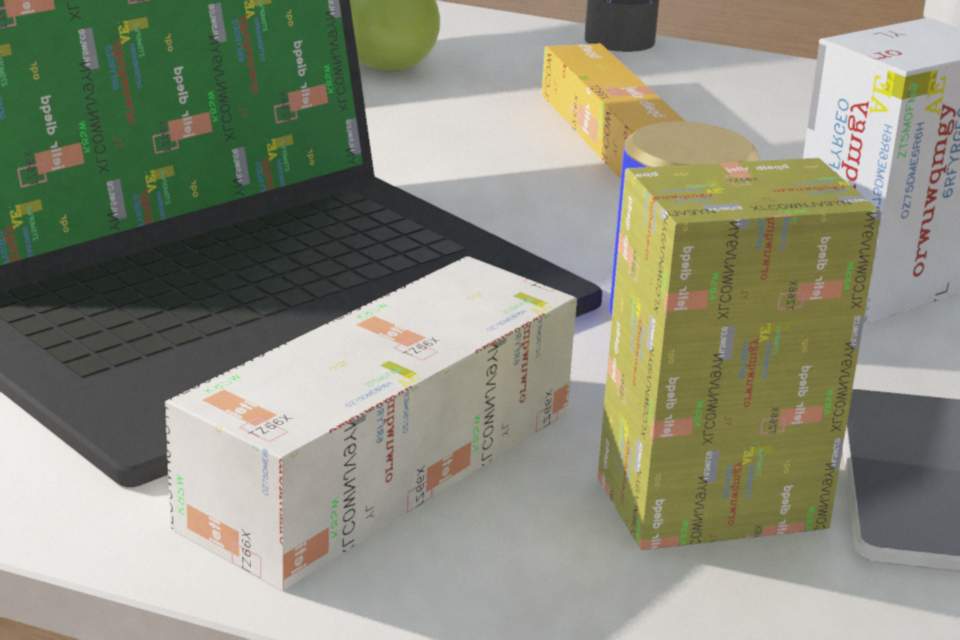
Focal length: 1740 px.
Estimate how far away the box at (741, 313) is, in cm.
79.9
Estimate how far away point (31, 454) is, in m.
0.844
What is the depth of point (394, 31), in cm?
133.0
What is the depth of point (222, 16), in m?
1.058
